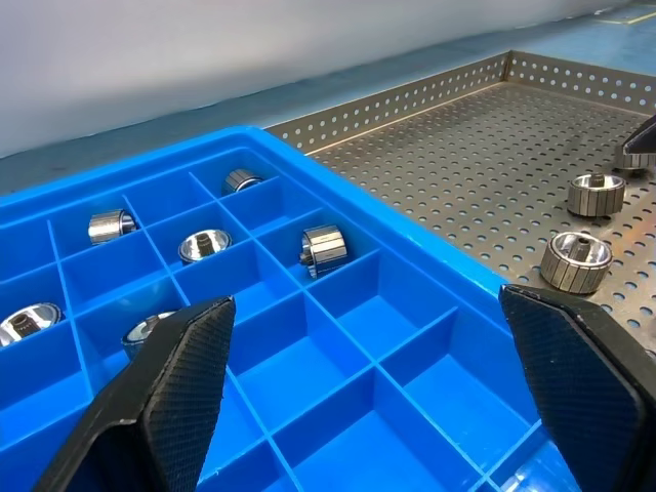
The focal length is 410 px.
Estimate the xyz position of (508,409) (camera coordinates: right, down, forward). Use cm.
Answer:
(8.5, 7.7, 19.3)

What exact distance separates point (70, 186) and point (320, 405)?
0.235 meters

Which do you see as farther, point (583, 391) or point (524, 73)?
point (524, 73)

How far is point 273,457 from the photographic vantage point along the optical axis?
0.156 meters

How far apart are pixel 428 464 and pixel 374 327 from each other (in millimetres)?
80

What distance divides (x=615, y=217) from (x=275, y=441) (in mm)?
314

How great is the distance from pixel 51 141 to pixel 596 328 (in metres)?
0.578

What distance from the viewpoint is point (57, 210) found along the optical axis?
0.892ft

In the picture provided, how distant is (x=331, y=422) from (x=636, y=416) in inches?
5.34

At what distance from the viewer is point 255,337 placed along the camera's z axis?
8.30 inches

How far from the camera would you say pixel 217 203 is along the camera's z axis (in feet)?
0.924

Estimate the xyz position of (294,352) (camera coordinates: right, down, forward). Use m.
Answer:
(-0.020, 0.058, 0.227)

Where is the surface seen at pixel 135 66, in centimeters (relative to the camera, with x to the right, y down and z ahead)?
(-23.7, -22.2, 48.7)

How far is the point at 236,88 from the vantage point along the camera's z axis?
0.565 m

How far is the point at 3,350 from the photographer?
0.193 meters

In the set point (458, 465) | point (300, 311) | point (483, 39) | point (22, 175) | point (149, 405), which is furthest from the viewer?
point (483, 39)

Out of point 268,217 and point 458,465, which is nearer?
point 458,465

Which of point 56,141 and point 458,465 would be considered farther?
point 56,141

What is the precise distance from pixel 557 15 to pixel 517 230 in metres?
0.795

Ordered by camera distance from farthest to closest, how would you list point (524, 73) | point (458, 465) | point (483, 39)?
point (483, 39), point (524, 73), point (458, 465)

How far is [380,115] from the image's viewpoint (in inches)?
18.76

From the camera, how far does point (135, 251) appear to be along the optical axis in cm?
26.4

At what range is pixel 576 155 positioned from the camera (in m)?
0.402
